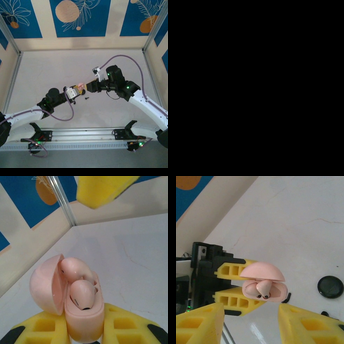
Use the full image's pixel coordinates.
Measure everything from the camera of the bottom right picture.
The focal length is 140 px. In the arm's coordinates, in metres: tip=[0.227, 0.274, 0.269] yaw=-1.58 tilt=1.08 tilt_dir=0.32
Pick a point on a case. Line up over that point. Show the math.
Case: pixel (276, 295)
Where the gripper would land: (313, 329)
Offset right in the image ≈ 0.008 m, after correcting for the viewing angle (in raw pixels, the point is left of the landing spot)
Offset up in the image ≈ 0.016 m
Image right, in the arm's axes = (cos(yaw), sin(yaw)) = (cos(-1.58), sin(-1.58)) = (-0.009, -1.000)
Image up, in the arm's axes = (-sin(yaw), cos(yaw)) = (1.000, -0.009)
Move = offset right × image right + offset up × image up = 0.008 × (-0.009, -1.000) + 0.016 × (1.000, -0.009) = (0.016, -0.008) m
Target = tip + move = (0.227, 0.274) + (0.016, -0.008) = (0.243, 0.266) m
Distance to move = √(0.016² + (-0.008)²) = 0.018 m
Lined up before the move (within 0.02 m)? 0.018 < 0.02, so yes
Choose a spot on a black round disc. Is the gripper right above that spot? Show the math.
Black round disc: pixel (330, 286)
Where the gripper would land: (313, 329)
Offset right in the image ≈ 0.053 m
Offset up in the image ≈ 0.078 m
Image right, in the arm's axes = (cos(yaw), sin(yaw)) = (cos(-1.58), sin(-1.58)) = (-0.009, -1.000)
Image up, in the arm's axes = (-sin(yaw), cos(yaw)) = (1.000, -0.009)
Move = offset right × image right + offset up × image up = 0.053 × (-0.009, -1.000) + 0.078 × (1.000, -0.009) = (0.078, -0.054) m
Target = tip + move = (0.227, 0.274) + (0.078, -0.054) = (0.305, 0.220) m
Distance to move = √(0.078² + (-0.054)²) = 0.095 m
Lined up (within 0.02 m)? 0.095 ≥ 0.02, so no
